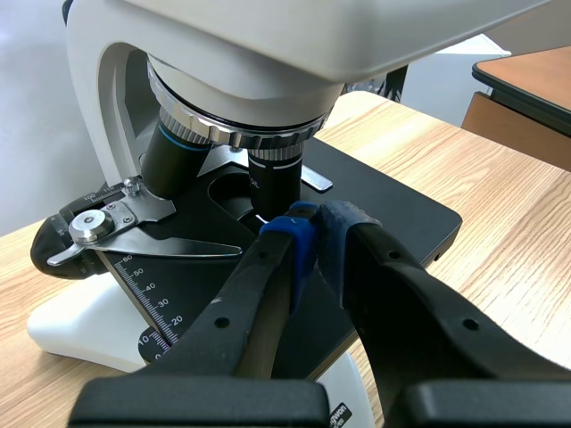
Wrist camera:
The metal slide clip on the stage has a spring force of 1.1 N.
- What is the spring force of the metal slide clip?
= The slide clip's spring force is 1.1 N.
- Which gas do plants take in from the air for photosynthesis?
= Plants take in carbon dioxide for photosynthesis.
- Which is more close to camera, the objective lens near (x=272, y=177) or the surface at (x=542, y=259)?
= objective lens near (x=272, y=177)
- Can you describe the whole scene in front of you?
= A white microscope with a black stage stands on a light wood-grain surface, and my dark gripper fingers with blue at the tips reach in from the bottom toward it. Black objective lenses hang from the turret above the stage, and a metal slide clip sits at the left. A brown-topped piece of furniture is partly visible at the upper right.
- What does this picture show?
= It shows a close-up of a white microscope on a wood-grain surface, with my gripper reaching toward its black stage.
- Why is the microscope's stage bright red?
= The stage isn't red; it's black.
